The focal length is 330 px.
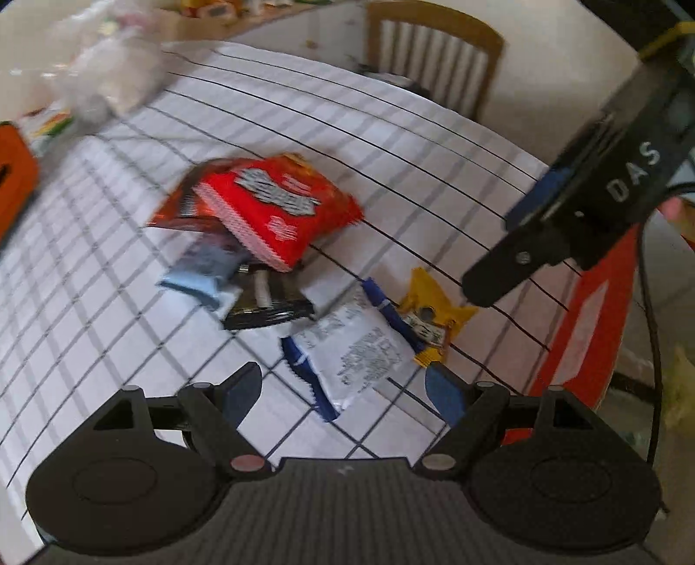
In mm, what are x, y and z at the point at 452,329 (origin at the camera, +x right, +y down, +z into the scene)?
(70, 26, 201)

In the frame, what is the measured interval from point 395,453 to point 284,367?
93 millimetres

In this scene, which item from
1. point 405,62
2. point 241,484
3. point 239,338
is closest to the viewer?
point 241,484

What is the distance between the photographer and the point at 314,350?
8.02 inches

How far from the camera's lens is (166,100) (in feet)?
1.280

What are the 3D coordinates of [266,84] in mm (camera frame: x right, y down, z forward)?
(-112, -296, 393)

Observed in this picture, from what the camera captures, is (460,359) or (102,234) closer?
(460,359)

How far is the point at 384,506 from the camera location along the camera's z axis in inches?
1.86

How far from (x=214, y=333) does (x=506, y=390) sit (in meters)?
0.197

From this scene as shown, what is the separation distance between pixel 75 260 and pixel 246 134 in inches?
9.28

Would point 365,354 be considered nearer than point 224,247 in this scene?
Yes

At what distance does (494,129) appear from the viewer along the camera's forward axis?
87.2 cm

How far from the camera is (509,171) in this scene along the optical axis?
1.013 feet

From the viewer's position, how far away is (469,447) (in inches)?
2.46

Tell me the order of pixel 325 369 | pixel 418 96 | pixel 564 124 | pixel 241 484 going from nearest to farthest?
pixel 241 484
pixel 325 369
pixel 418 96
pixel 564 124

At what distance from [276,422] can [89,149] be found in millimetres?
471

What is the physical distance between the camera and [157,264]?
0.816 feet

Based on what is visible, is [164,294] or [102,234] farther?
[102,234]

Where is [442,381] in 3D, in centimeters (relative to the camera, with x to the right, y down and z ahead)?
(3.7, 3.4, 11.4)

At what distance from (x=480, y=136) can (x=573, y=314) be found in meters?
0.242

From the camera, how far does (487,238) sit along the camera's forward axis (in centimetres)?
26.4

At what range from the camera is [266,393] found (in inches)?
8.00

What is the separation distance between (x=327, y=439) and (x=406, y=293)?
0.119 meters
